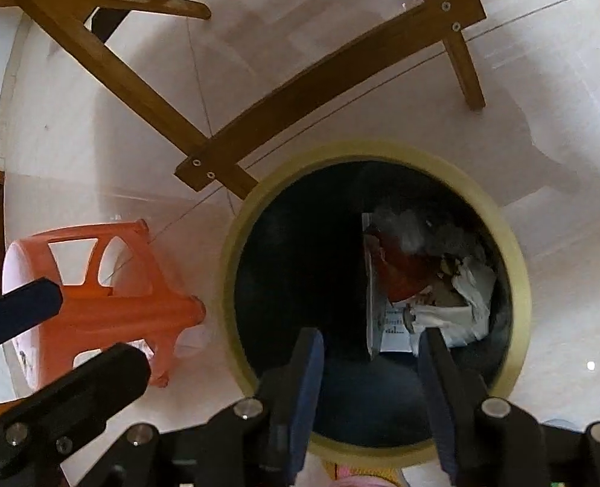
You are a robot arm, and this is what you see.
(1) Check: the spot at (304, 124) nearer than 1000 millimetres to camera?
Solution: yes
(2) Need depth of the spot at (310, 394) from the camera. I need it in millimetres.
Solution: 90 millimetres
(3) Estimate the camera's range to the spot at (373, 41). I need it in millimetres.
Solution: 309 millimetres
(4) Tell me the distance from the viewpoint to the spot at (160, 345). I need it in millimetres.
Solution: 601 millimetres
(5) Give the depth of the spot at (447, 409) relative to the camera. I need it in millimetres.
Solution: 72 millimetres
(6) Let me check the distance from the spot at (564, 342) to the spot at (310, 394). I need it in millimetres.
Solution: 410 millimetres
(7) Camera-to-spot at (564, 342) range in millimetres?
Solution: 347 millimetres
(8) I want to know how far the spot at (273, 355) is from the camera. I need it in millimetres.
Solution: 310 millimetres
